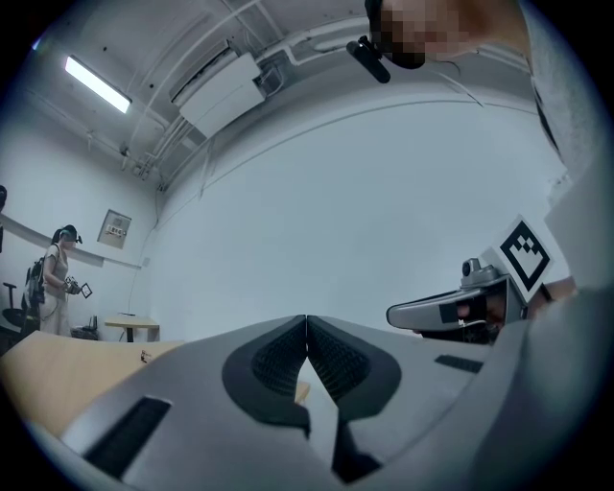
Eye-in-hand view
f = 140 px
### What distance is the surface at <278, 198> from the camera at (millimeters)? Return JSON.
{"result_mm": 799}

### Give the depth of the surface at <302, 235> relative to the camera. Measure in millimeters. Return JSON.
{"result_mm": 655}

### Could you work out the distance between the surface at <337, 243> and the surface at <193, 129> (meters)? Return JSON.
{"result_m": 2.694}

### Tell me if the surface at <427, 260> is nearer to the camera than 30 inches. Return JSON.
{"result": true}

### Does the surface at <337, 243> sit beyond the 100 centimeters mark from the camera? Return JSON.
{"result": false}

